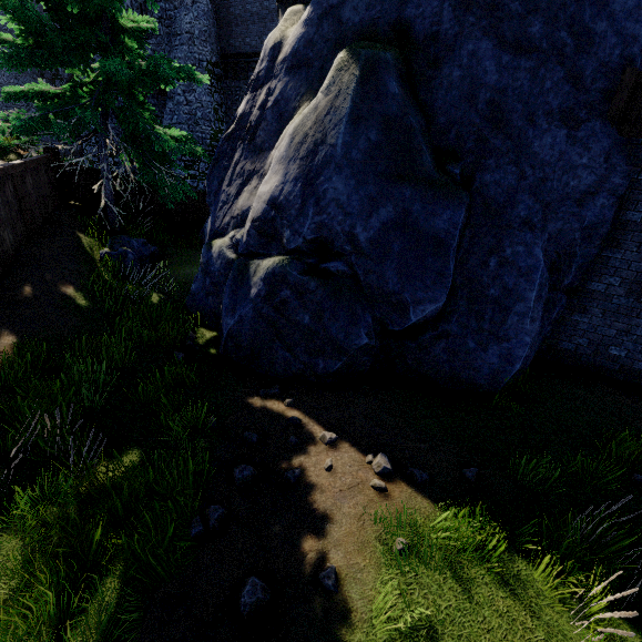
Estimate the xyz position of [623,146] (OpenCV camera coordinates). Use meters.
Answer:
(5.69, -3.27, 6.69)

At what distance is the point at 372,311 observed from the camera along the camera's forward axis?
21.8 feet

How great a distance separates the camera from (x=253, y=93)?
30.3 feet

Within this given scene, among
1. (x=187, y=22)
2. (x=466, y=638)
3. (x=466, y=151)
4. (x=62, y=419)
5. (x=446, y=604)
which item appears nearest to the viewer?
(x=466, y=638)

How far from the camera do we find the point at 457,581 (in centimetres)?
387

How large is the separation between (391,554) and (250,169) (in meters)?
8.37

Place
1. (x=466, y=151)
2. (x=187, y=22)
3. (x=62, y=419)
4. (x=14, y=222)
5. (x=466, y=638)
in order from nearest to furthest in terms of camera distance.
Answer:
(x=466, y=638) < (x=62, y=419) < (x=466, y=151) < (x=14, y=222) < (x=187, y=22)

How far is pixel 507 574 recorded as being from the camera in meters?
4.00

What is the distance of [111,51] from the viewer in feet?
29.0

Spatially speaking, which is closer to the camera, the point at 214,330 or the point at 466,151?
the point at 466,151

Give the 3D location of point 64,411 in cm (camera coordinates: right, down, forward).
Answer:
(-364, 129, 502)

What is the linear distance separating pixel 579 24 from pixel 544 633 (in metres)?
9.23

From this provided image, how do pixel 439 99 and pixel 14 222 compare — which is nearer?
pixel 439 99

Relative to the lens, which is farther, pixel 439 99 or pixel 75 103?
pixel 75 103

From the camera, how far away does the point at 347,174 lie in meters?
6.39

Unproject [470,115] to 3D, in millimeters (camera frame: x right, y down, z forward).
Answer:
(2875, -3946, 6843)

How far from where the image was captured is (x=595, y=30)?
6426mm

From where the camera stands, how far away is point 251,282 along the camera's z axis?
23.8ft

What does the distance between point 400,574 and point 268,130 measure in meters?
8.92

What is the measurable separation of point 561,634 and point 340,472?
9.06 feet

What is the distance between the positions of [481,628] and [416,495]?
1.50 metres

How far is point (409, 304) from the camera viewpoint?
21.3ft

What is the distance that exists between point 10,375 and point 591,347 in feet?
37.1
